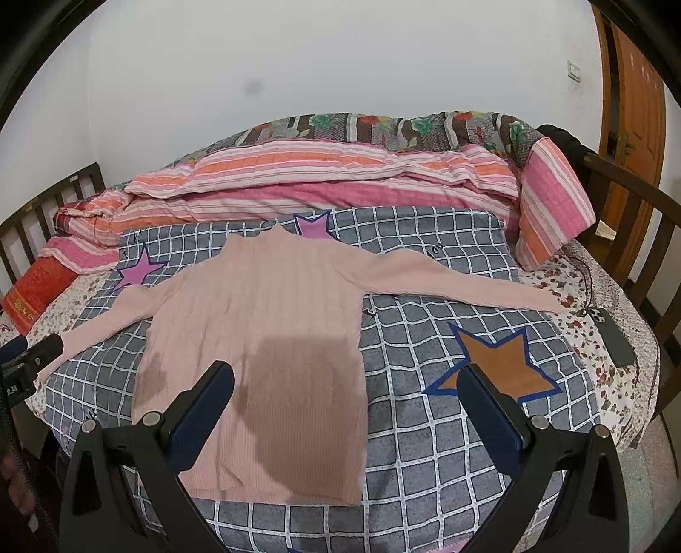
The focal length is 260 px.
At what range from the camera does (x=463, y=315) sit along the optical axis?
0.371 meters

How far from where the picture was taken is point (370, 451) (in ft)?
0.757

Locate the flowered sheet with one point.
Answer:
(617,377)

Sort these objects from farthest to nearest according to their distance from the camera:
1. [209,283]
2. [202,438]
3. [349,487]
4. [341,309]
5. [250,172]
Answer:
[250,172], [209,283], [341,309], [349,487], [202,438]

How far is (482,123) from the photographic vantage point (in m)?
0.496

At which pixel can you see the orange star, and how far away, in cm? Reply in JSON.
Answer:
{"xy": [498, 362], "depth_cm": 29.0}

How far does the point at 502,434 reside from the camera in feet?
0.208

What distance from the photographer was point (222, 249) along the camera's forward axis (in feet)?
1.739

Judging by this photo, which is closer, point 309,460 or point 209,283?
point 309,460

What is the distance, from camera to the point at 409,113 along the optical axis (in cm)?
59.8

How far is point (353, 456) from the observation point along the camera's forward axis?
226mm

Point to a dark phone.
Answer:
[613, 335]

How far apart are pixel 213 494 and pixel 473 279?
512mm

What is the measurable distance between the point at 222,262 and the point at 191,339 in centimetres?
21.8

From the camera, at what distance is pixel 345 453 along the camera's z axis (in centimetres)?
22.8

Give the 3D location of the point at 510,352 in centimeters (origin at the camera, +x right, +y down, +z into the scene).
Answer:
(22.6, 8.4, 30.1)

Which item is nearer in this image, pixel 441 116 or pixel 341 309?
pixel 341 309

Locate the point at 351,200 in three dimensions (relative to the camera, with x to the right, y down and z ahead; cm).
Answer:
(1.2, -19.2, 53.6)

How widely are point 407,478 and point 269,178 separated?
584 millimetres

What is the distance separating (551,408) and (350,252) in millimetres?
436
